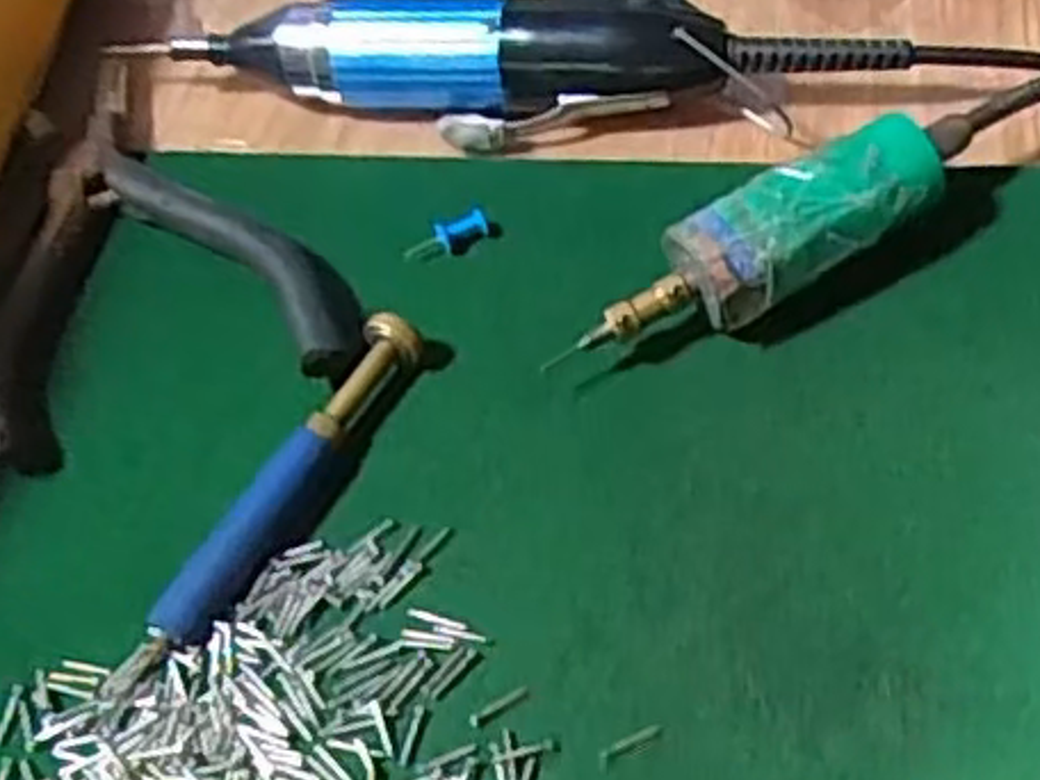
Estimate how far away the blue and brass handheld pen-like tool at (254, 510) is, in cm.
29.4
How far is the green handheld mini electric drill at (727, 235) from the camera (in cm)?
31.4
